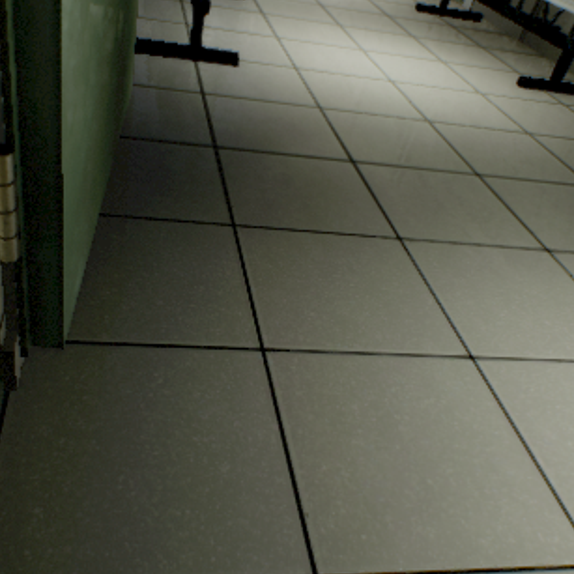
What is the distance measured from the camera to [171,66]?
2.62 metres

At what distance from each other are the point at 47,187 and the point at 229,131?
1.35m

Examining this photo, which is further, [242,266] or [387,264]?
[387,264]

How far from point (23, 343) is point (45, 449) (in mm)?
206

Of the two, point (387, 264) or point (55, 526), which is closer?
point (55, 526)

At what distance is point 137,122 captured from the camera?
6.82ft

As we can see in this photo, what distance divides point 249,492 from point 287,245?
798 mm

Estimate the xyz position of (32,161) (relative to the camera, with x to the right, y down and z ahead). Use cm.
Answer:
(-39, -19, 88)

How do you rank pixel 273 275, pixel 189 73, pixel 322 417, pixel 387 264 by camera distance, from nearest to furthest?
pixel 322 417, pixel 273 275, pixel 387 264, pixel 189 73

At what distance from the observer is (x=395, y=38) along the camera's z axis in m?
3.89

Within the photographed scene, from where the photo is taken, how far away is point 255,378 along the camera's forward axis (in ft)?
3.97

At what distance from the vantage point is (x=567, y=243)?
2.03 m

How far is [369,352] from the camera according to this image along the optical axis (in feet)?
4.46

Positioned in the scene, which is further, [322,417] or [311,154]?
[311,154]

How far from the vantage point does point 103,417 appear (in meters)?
1.04

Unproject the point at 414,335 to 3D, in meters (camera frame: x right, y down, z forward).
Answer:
(0.29, 0.12, 1.45)

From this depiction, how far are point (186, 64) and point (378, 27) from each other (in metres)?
1.86

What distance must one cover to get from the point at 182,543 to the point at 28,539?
0.23 m

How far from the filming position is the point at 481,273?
1752mm

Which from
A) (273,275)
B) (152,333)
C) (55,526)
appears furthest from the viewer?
(273,275)

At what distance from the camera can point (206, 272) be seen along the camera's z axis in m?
1.46

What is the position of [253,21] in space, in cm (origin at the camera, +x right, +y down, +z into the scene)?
(-21, -154, 353)

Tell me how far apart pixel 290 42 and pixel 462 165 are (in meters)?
1.44
